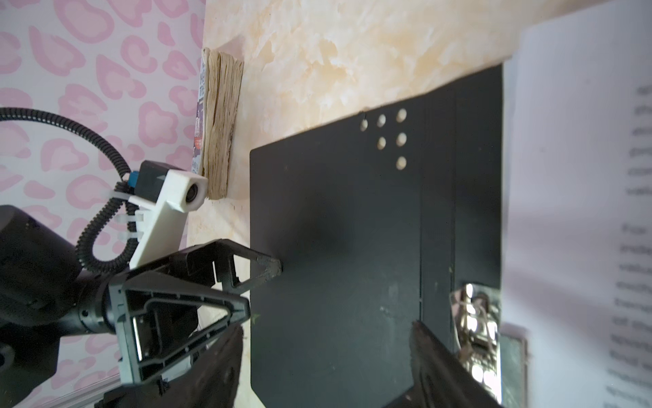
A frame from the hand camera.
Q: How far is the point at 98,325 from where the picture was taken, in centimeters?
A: approx. 19.3 centimeters
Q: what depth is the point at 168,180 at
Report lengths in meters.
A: approx. 0.195 meters
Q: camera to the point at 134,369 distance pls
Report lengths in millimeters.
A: approx. 148 millimeters
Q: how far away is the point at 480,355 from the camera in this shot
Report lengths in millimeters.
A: approx. 117 millimeters
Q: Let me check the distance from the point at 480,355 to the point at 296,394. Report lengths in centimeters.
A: approx. 20.1 centimeters
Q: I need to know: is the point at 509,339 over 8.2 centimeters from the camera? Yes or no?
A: yes
